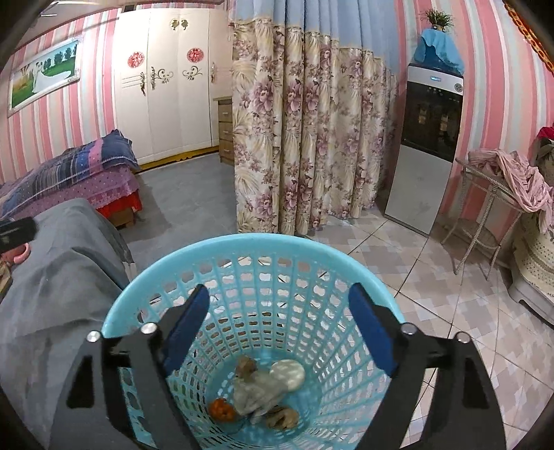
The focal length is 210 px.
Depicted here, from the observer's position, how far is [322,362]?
0.258 meters

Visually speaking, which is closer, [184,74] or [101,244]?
[101,244]

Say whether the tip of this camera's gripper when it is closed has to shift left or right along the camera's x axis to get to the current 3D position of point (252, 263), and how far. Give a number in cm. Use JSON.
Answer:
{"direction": "left", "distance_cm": 3.1}

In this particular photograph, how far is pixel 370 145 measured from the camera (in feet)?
3.178

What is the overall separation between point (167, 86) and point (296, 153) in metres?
2.224

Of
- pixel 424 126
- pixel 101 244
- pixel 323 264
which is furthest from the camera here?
pixel 424 126

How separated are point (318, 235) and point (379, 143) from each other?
1.989 ft

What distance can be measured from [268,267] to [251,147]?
0.538m

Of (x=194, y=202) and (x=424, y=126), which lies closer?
(x=424, y=126)

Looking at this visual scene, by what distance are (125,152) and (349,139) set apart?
1.212 m

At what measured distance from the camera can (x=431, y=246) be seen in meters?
1.028

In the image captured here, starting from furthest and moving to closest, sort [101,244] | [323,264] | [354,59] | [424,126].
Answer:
[424,126] → [354,59] → [101,244] → [323,264]

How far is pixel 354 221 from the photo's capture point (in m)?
1.248

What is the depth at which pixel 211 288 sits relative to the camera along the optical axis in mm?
243

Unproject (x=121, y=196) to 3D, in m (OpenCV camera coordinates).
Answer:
(-0.884, -0.174, 0.967)

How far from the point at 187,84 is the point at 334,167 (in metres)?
2.243

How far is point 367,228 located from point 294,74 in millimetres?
927

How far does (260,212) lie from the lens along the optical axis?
0.805m

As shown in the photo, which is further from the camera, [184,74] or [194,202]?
[184,74]

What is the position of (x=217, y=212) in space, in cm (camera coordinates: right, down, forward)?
(-38.3, -9.1, 131.9)

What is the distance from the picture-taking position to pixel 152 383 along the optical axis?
0.134 feet

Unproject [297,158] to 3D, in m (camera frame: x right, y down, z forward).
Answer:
(0.079, -0.264, 0.793)

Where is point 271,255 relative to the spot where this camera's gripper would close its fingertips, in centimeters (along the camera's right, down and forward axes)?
(-0.8, -0.4, 11.1)

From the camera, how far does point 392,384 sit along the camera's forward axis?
4.3 cm

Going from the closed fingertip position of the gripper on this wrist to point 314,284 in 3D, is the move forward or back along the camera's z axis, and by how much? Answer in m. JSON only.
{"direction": "forward", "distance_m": 0.106}

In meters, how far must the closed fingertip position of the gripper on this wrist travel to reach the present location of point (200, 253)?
0.126

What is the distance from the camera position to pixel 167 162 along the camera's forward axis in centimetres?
232.1
